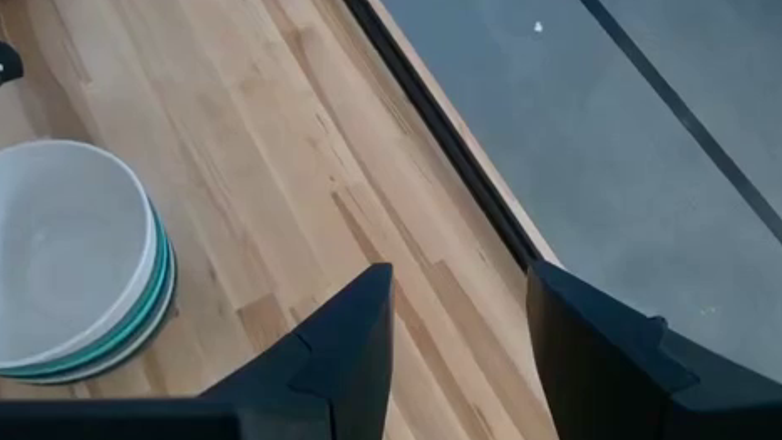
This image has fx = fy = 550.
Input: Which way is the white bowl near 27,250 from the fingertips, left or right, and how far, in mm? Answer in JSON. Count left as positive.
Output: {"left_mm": 283}
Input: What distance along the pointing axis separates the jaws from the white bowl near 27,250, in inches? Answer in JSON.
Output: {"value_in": 9.7}
